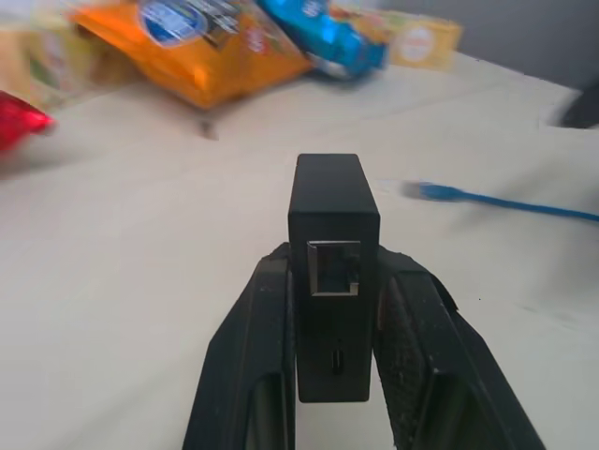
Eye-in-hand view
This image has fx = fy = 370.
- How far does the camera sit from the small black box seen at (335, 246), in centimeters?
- 7.7 cm
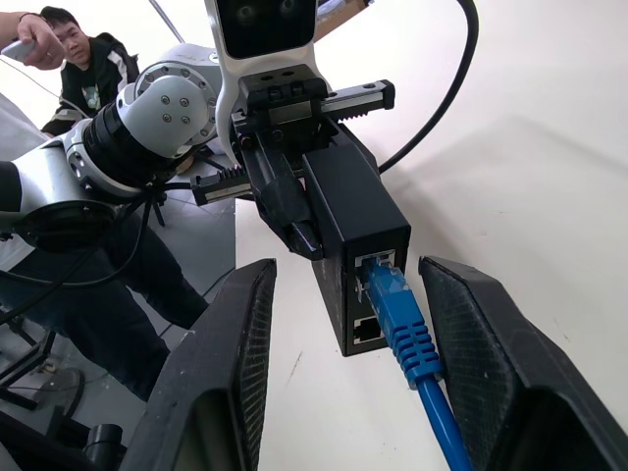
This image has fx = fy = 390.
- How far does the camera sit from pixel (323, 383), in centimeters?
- 20.4 cm
